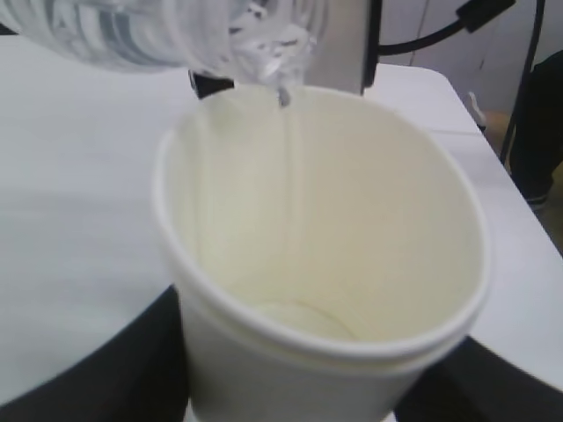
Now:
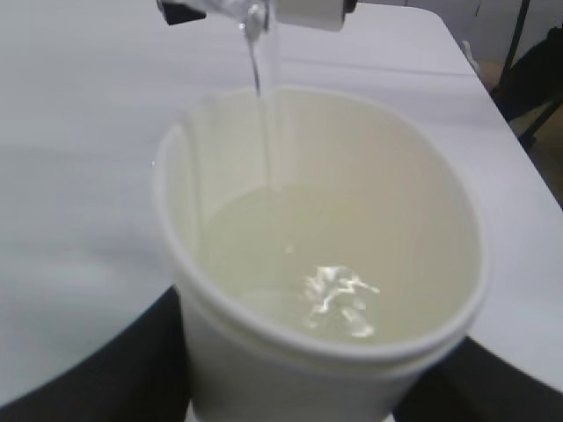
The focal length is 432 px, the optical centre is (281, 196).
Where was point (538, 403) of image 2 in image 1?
on the gripper
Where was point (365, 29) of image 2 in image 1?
[375, 88]
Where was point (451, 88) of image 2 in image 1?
[459, 146]
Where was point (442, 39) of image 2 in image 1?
[448, 98]
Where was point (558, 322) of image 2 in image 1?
out of view
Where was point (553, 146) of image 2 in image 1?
[561, 196]
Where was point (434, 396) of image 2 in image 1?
on the gripper
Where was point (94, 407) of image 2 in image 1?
on the gripper
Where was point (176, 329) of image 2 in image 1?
on the gripper
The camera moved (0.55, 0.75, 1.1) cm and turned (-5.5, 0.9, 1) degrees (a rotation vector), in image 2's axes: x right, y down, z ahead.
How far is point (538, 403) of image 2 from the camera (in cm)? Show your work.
Match in image 1: it moves with the camera, so can't triangulate
Depth by eye ≈ 6.4 cm
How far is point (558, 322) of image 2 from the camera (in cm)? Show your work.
Match in image 1: out of view, so can't triangulate
Depth by eye ≈ 19.7 cm
